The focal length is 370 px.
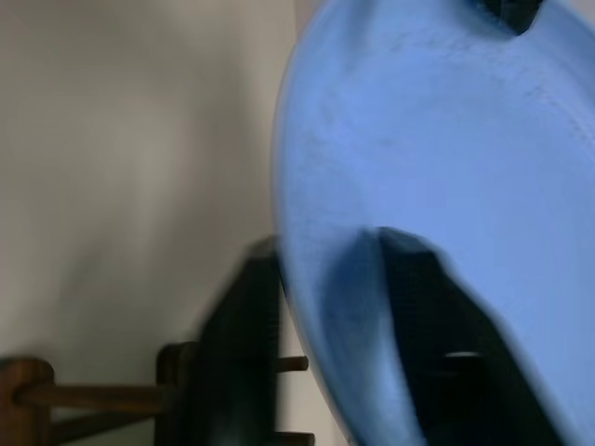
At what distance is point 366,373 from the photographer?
8.6 centimetres

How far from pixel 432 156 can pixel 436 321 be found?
0.078 metres

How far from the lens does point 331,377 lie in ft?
0.268

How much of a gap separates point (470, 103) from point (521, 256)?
0.062 metres

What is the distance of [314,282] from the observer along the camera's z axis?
0.089 meters

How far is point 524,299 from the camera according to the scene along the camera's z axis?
12.4 cm

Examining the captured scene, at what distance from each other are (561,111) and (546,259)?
2.59 inches

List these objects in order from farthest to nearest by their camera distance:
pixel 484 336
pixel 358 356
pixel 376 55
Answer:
pixel 376 55, pixel 358 356, pixel 484 336

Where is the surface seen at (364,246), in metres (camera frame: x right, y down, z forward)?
(0.020, 0.007, 0.102)

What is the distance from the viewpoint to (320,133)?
0.355 feet

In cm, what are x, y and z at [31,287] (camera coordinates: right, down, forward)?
(-12.2, 3.0, 16.9)

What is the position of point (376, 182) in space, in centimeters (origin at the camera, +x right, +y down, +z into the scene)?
(2.6, -1.3, 11.5)

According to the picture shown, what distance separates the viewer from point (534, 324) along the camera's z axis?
122mm

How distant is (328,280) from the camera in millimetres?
92

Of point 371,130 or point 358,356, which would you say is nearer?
point 358,356

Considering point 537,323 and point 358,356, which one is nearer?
point 358,356

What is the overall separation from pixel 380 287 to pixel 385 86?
69 mm

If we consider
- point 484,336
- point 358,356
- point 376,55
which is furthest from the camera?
point 376,55

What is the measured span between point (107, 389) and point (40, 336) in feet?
0.213

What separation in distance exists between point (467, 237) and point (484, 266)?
0.036 ft

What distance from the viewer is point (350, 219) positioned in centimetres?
10.3

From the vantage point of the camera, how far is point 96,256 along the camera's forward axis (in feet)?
0.655
